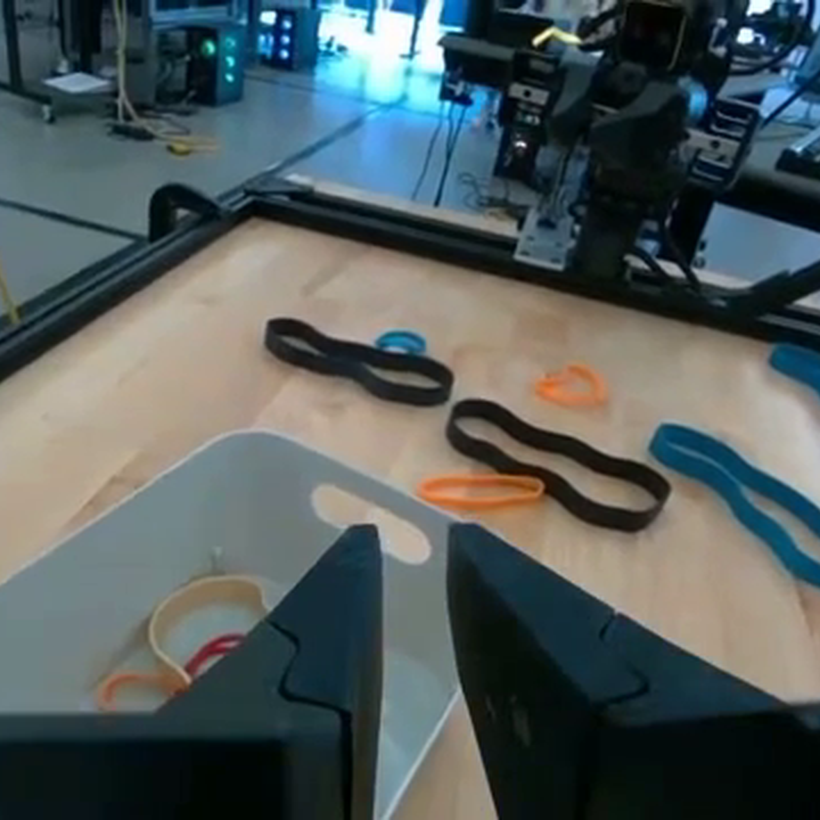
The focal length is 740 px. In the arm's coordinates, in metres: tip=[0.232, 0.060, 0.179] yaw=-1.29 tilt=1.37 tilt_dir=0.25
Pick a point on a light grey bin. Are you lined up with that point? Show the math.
Light grey bin: pixel (19, 657)
Going straight down, the gripper lands: below the image
Offset right in the image ≈ -0.100 m
Offset up in the image ≈ 0.085 m
Image right, in the arm's axes = (cos(yaw), sin(yaw)) = (cos(-1.29), sin(-1.29)) = (0.277, -0.961)
Image up, in the arm's axes = (-sin(yaw), cos(yaw)) = (0.961, 0.277)
Move = offset right × image right + offset up × image up = -0.100 × (0.277, -0.961) + 0.085 × (0.961, 0.277) = (0.054, 0.120) m
Target = tip + move = (0.232, 0.060) + (0.054, 0.120) = (0.286, 0.180) m
Distance to move = √(0.054² + 0.120²) = 0.132 m
Lined up (within 0.02 m)? 0.132 ≥ 0.02, so no
